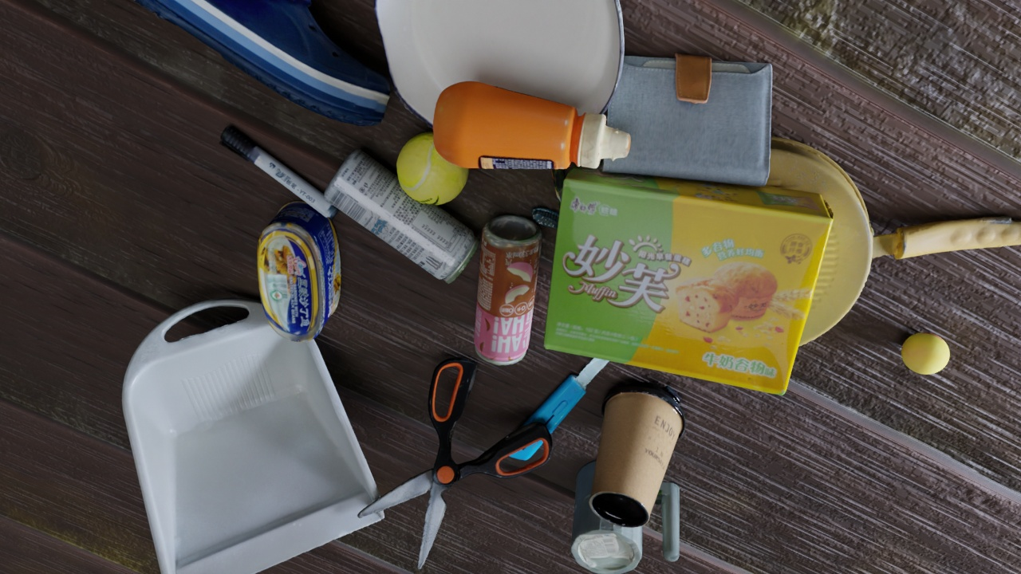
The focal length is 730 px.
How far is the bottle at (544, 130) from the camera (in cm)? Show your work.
Edges: (433, 135), (629, 135)
Real span across the line of sight ≈ 15.2 cm
Span in pixels = 629 − 433 = 196 px
Distance = focal length × real span / span in pixels = 730 × 15.2 / 196 = 56.6 cm
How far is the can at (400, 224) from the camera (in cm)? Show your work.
Edges: (337, 171), (466, 265)
Real span across the line of sight ≈ 15.2 cm
Span in pixels = √((466 − 337)² + (265 − 171)²) = 160 px
Distance = focal length × real span / span in pixels = 730 × 15.2 / 160 = 69.3 cm
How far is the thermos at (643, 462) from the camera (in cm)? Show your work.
Edges: (648, 381), (627, 526)
Real span across the line of sight ≈ 15.4 cm
Span in pixels = √((648 − 627)² + (526 − 381)²) = 147 px
Distance = focal length × real span / span in pixels = 730 × 15.4 / 147 = 76.5 cm
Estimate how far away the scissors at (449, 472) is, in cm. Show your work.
Edges: (544, 421), (417, 567)
Real span across the line of sight ≈ 21.1 cm
Span in pixels = √((544 − 417)² + (567 − 421)²) = 194 px
Distance = focal length × real span / span in pixels = 730 × 21.1 / 194 = 79.4 cm
